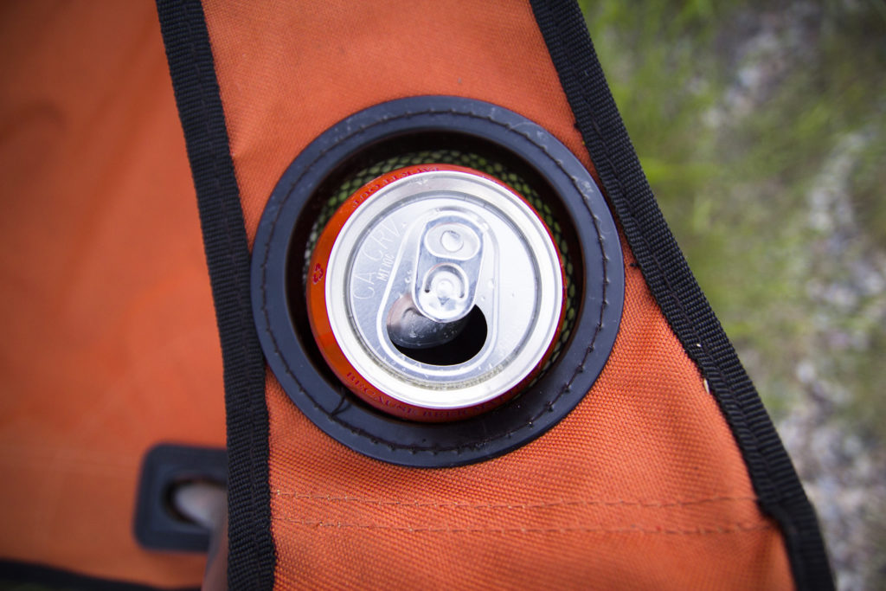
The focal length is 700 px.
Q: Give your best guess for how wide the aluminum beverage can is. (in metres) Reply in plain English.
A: The width across the aluminum beverage can works out to 0.067 metres.
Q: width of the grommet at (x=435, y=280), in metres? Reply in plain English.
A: A gripper closing on the grommet at (x=435, y=280) needs an opening of about 0.100 metres.
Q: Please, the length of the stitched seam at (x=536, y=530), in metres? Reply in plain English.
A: The estimate for the length of the stitched seam at (x=536, y=530) is 0.126 metres.
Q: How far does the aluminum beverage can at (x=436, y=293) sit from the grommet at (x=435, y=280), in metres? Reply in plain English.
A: Between the grommet at (x=435, y=280) and the aluminum beverage can at (x=436, y=293), the distance is 0.004 metres.
